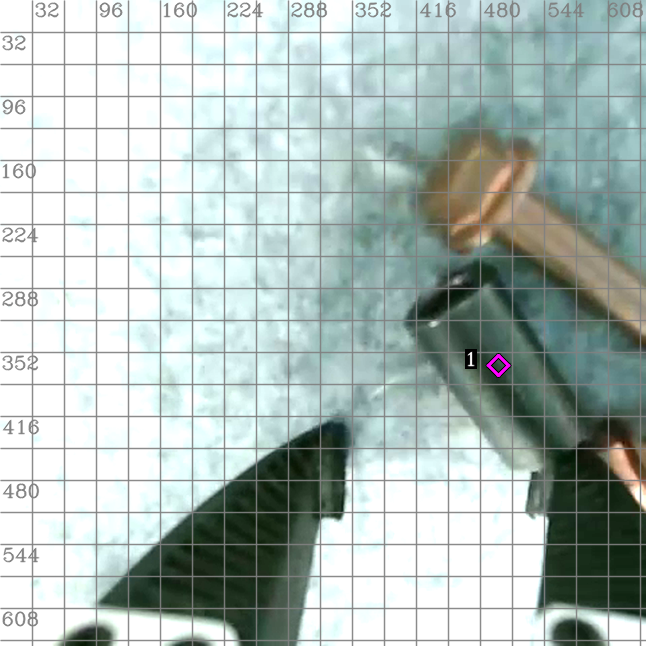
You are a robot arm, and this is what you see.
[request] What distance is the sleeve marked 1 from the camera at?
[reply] 108 millimeters.
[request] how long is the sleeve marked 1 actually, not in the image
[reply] 40 millimeters.
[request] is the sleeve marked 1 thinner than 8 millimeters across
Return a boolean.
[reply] False
